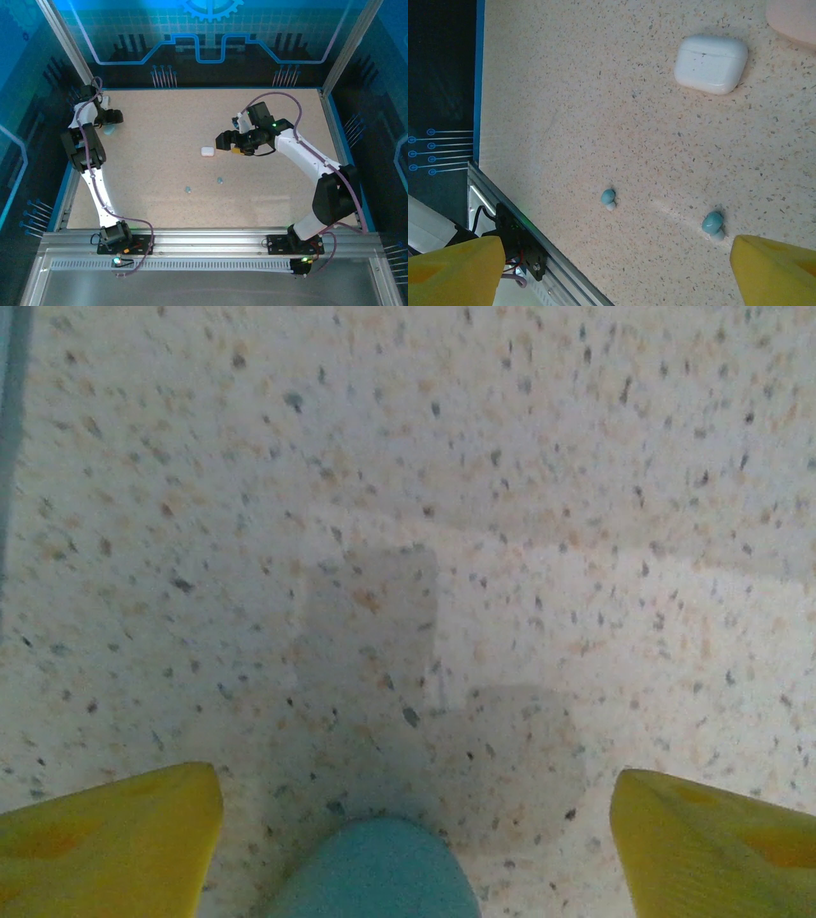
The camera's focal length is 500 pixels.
(1) How far is the light blue case located at (370, 867) from where the picture was taken? I need it in meters.
Solution: Somewhere near 0.091 m.
(2) What is the depth value of pixel (266, 830)? I need it in meters.
Solution: Pixel (266, 830) sits about 0.111 m away.
(3) what depth is pixel (259, 753) at
I need it in meters.
Solution: Approximately 0.110 m.
